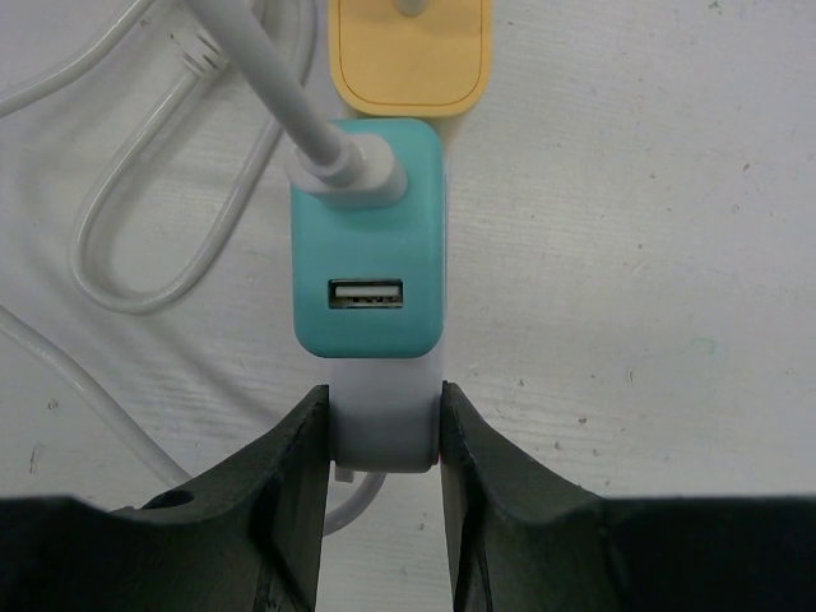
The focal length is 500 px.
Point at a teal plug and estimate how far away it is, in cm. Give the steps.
Location: (366, 262)
Edge pixels: (292, 238), (445, 238)
Apparent size = 445 - 292 = 153 px
Real size: about 3.2 cm
Distance = focal length * real size / apparent size = 500 * 3.2 / 153 = 10.5 cm
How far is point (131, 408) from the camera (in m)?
0.20
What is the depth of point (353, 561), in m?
0.21
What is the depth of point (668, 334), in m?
0.22
